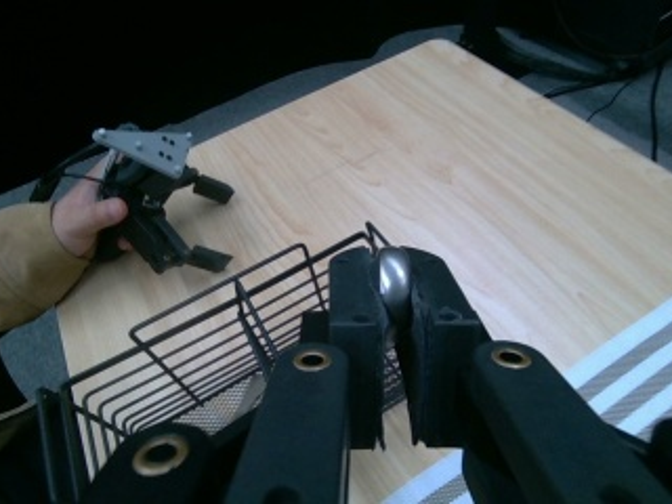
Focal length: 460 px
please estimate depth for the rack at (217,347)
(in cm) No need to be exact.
~40cm
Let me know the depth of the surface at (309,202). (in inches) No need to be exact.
~20in
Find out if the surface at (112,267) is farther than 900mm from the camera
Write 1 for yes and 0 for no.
0
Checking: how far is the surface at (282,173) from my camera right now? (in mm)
~531mm
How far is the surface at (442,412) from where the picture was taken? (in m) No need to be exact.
~0.08m
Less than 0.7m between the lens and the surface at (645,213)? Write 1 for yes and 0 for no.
1
